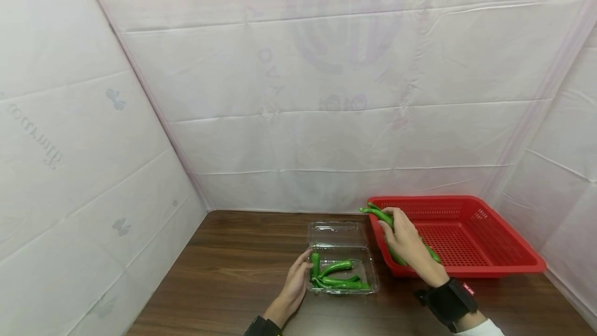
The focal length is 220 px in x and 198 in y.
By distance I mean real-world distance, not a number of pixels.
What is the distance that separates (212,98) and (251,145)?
0.538 feet

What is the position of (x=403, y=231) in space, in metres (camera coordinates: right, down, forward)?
(0.199, 0.144, 0.446)

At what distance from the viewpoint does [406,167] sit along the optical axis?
2.077ft

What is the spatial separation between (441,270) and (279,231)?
471 millimetres

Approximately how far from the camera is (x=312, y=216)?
0.782m

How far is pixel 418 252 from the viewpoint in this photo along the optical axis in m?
0.419

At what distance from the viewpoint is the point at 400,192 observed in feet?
2.294

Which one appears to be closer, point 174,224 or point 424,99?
point 424,99

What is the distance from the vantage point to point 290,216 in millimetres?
784

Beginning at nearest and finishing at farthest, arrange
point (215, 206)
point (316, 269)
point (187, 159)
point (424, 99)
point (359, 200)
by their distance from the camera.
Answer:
1. point (424, 99)
2. point (316, 269)
3. point (187, 159)
4. point (359, 200)
5. point (215, 206)

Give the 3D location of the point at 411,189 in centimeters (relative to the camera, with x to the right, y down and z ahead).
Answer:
(33.1, 7.6, 68.6)

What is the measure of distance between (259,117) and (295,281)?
44.9 cm

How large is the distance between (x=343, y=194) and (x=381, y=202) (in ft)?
0.402

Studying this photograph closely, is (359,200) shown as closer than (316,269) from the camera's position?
No

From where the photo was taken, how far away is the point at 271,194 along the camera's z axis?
0.740 meters

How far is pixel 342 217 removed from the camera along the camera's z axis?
30.50 inches

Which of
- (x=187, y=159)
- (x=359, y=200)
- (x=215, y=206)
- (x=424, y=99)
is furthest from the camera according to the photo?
(x=215, y=206)

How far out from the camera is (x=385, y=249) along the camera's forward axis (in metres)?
0.533

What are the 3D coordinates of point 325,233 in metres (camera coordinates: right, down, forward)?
(0.065, 0.232, 0.700)

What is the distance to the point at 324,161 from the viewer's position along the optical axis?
25.10 inches

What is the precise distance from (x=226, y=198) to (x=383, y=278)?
559mm

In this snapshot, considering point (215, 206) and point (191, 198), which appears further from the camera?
point (215, 206)

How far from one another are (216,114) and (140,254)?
415 millimetres
